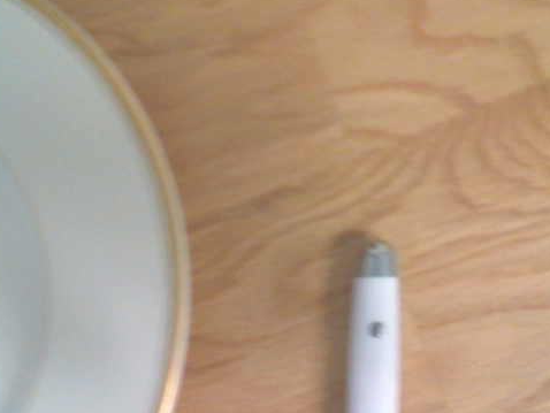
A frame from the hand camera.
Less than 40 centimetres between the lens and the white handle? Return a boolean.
True
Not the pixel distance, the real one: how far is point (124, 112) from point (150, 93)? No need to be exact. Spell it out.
Three centimetres.
